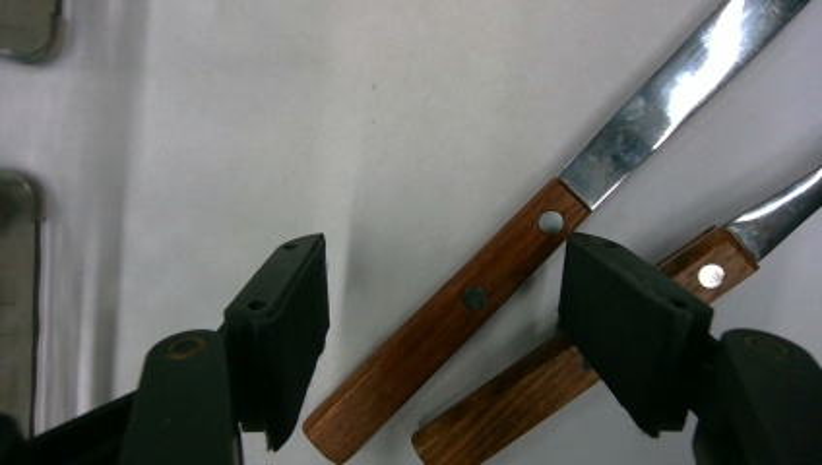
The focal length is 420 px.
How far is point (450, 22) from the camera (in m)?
0.112
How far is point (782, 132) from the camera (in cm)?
10.7
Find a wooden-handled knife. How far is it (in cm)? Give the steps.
Pixel: (743, 24)
Opposite edges: (534, 196), (570, 232)
Size in pixels = √((570 - 534)² + (232 - 196)²) = 51 px
Real size ≈ 1.3 cm
Depth = focal length × real size / size in pixels = 420 × 1.3 / 51 = 10.7 cm
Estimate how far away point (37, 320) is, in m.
0.126
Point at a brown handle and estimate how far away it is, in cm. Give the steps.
Pixel: (340, 425)
Opposite edges: (426, 300), (464, 339)
Size in pixels = √((464 - 426)² + (339 - 300)²) = 54 px
Real size ≈ 1.4 cm
Depth = focal length × real size / size in pixels = 420 × 1.4 / 54 = 10.9 cm
